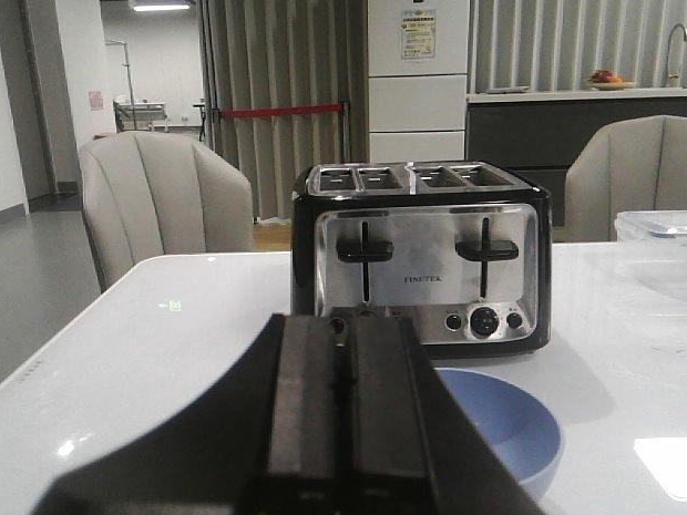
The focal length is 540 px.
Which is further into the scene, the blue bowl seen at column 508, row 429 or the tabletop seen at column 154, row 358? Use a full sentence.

Comparing the tabletop seen at column 154, row 358 and the blue bowl seen at column 508, row 429, the more distant object is the tabletop.

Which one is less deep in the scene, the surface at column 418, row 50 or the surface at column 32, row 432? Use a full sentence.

For the surface at column 418, row 50 versus the surface at column 32, row 432, closer to the camera is the surface at column 32, row 432.

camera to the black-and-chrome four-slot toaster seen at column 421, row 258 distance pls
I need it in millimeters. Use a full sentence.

Along the camera's viewing axis, the black-and-chrome four-slot toaster seen at column 421, row 258 is 522 millimetres out.

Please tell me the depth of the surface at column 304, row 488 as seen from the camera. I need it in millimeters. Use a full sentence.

From the lens, the surface at column 304, row 488 is about 72 millimetres away.

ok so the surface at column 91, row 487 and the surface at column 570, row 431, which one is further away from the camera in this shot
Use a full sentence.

Comparing the surface at column 570, row 431 and the surface at column 91, row 487, the more distant object is the surface at column 570, row 431.

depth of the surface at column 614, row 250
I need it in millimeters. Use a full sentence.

The z-distance from the camera to the surface at column 614, row 250 is 895 millimetres.

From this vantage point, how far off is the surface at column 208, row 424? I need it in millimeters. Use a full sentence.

From the lens, the surface at column 208, row 424 is about 78 millimetres away.

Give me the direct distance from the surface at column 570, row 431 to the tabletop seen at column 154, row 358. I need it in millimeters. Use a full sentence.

The vector from the surface at column 570, row 431 to the tabletop seen at column 154, row 358 has a length of 408 millimetres.

